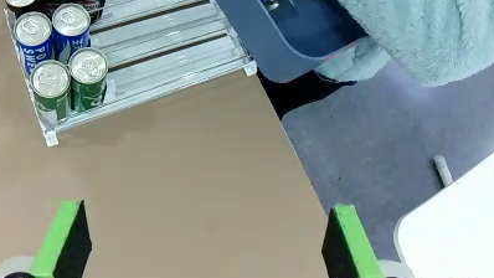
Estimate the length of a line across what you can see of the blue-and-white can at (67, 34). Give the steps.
Physical size ≈ 4.8 cm
Opposite edges: (53, 34), (88, 34)
Apparent size = 88 − 53 = 35 px
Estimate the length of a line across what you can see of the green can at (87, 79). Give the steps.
Physical size ≈ 4.6 cm
Opposite edges: (71, 81), (105, 78)
Apparent size = √((105 − 71)² + (81 − 78)²) = 34 px
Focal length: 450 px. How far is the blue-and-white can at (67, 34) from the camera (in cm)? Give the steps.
Depth = focal length × physical size ÷ apparent size = 450 × 4.8 ÷ 35 = 61.7 cm
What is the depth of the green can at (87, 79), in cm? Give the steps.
Depth = focal length × physical size ÷ apparent size = 450 × 4.6 ÷ 34 = 60.9 cm
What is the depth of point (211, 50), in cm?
78.0
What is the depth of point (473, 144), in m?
2.008
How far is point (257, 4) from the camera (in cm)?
58.5
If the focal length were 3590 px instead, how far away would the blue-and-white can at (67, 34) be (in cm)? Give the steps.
Depth = focal length × physical size ÷ apparent size = 3590 × 4.8 ÷ 35 = 492.3 cm
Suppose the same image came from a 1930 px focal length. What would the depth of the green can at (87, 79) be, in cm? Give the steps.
Depth = focal length × physical size ÷ apparent size = 1930 × 4.6 ÷ 34 = 261.1 cm
